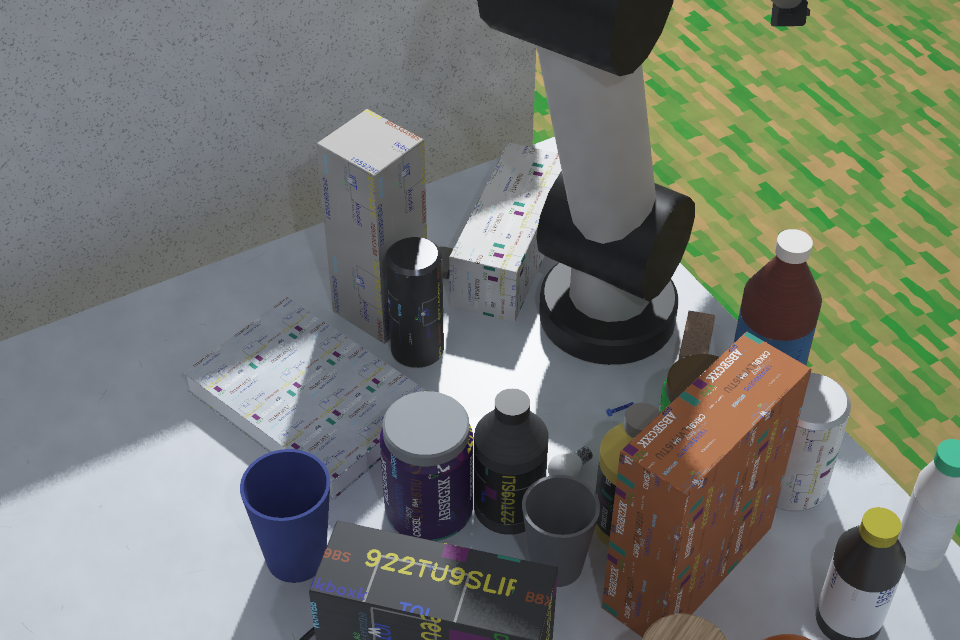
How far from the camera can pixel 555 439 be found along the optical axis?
53.01 inches

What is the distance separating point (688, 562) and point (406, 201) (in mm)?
438

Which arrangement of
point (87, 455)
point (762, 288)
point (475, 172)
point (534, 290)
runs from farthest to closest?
point (475, 172)
point (534, 290)
point (87, 455)
point (762, 288)

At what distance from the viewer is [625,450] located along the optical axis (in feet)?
3.490

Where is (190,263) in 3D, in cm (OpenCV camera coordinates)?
(-32.3, -6.3, 158.8)

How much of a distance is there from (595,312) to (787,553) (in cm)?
30.3

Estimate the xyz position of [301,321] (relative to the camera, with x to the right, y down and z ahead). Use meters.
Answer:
(-0.178, 0.001, 1.416)

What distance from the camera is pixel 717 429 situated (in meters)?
1.078

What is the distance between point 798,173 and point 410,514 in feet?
5.675

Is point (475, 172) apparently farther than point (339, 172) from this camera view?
Yes

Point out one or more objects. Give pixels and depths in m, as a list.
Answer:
- box [702, 483]: 1.050 m

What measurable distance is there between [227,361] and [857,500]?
1.994 feet

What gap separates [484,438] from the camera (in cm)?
120.5

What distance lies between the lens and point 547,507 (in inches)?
48.29

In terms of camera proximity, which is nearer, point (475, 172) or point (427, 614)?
point (427, 614)

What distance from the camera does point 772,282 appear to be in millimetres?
1236

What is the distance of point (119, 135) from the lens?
1.429 metres

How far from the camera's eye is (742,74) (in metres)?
2.982
